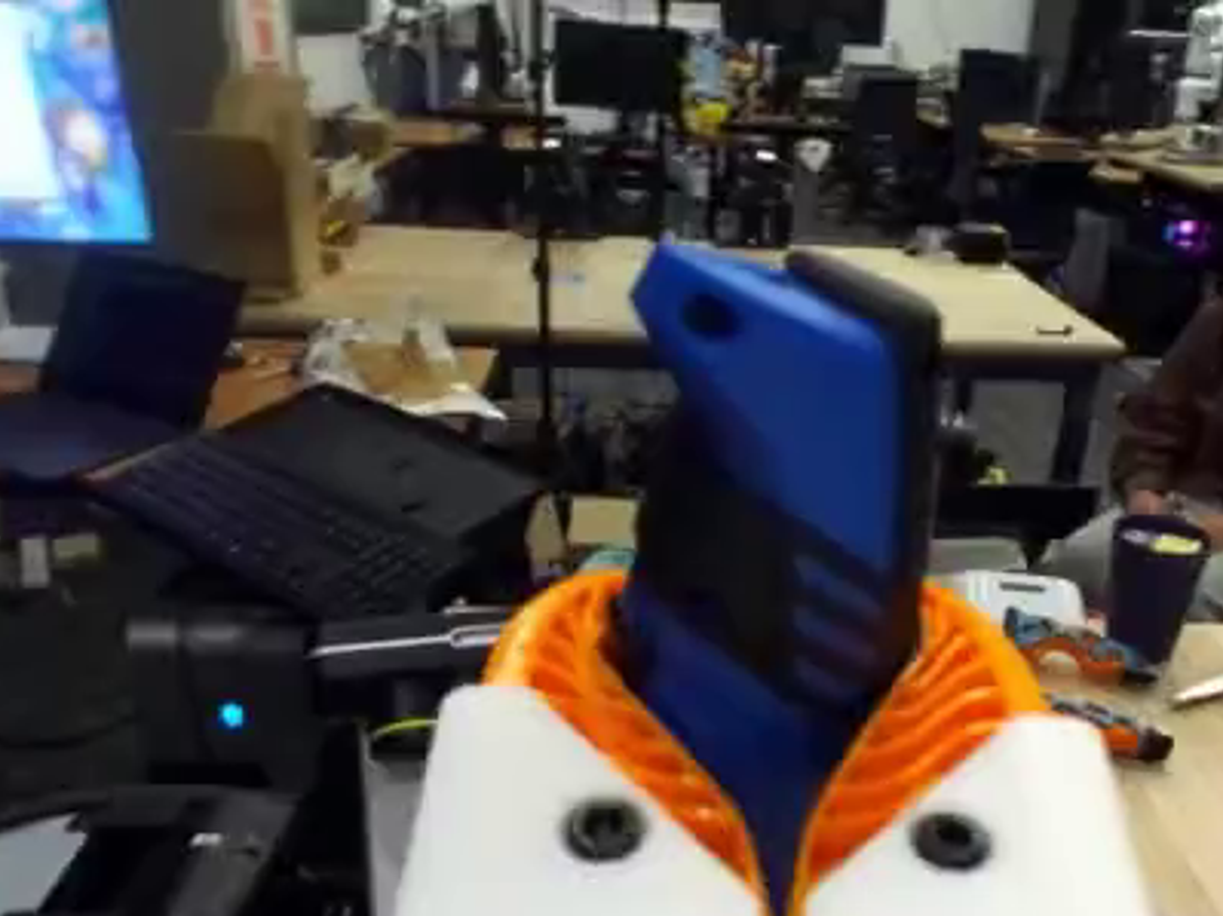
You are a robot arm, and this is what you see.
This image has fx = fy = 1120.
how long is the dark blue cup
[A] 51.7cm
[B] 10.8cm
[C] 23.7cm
B
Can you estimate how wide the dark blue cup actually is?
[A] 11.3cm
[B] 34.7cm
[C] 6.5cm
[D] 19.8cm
C
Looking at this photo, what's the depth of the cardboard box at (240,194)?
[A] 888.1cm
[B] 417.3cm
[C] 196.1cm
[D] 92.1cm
C
